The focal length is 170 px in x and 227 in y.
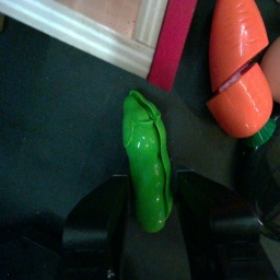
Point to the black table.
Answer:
(55, 120)

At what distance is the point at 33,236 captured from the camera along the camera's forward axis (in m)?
0.14

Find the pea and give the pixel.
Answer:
(147, 162)

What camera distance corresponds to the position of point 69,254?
7.0 centimetres

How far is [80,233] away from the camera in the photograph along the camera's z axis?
0.07 meters

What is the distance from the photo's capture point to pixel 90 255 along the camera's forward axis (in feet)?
0.23

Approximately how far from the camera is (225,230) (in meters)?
0.07

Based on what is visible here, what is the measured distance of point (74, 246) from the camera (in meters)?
0.07
